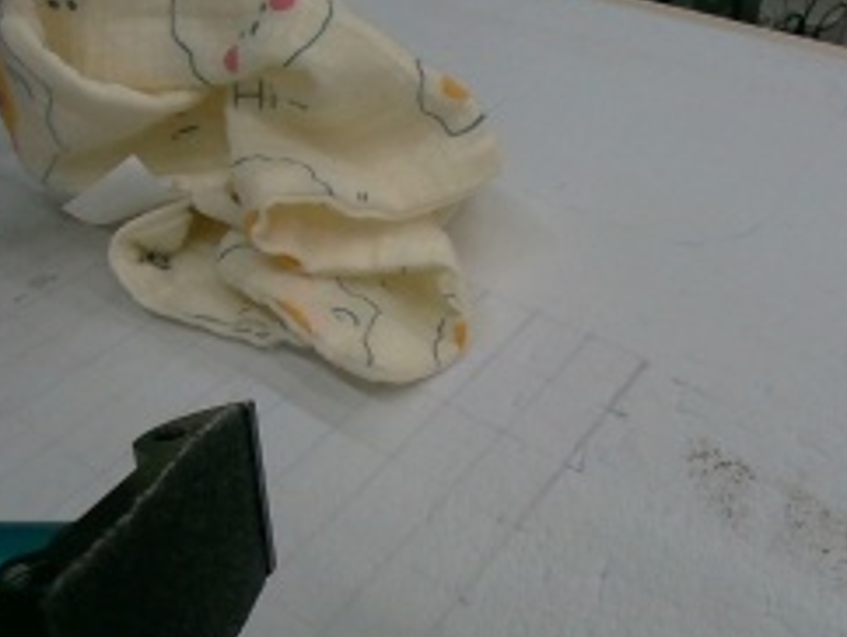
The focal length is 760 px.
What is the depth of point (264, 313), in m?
0.237
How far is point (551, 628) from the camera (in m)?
0.169
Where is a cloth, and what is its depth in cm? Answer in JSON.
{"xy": [316, 141], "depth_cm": 22.7}
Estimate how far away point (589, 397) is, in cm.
21.8
